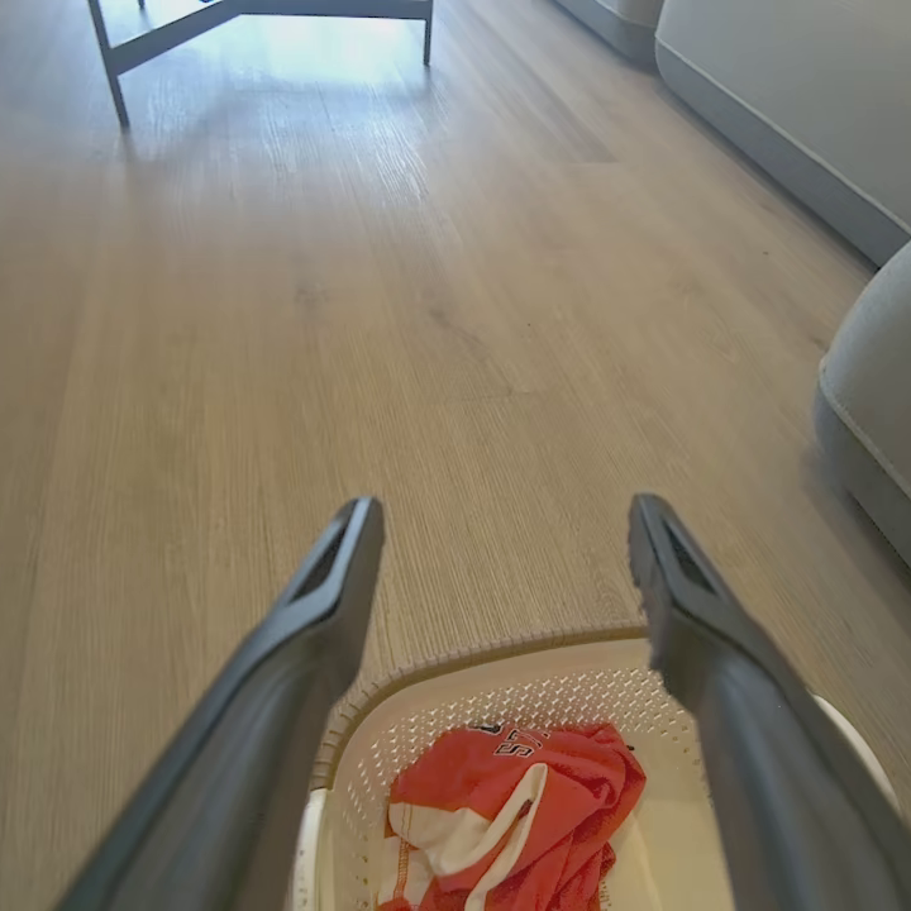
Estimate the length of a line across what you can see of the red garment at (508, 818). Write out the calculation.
Real size ≈ 15.9 cm
Opposite edges: (387, 818), (625, 818)
Size in pixels = 625 - 387 = 238 px
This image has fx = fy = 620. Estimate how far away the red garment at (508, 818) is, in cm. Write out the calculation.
Distance = focal length * real size / size in pixels = 620 * 15.9 / 238 = 41.4 cm
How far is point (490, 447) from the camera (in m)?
0.686
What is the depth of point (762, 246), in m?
1.100
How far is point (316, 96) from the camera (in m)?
1.236
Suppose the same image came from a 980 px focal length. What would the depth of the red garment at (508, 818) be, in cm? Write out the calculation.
Distance = focal length * real size / size in pixels = 980 * 15.9 / 238 = 65.5 cm
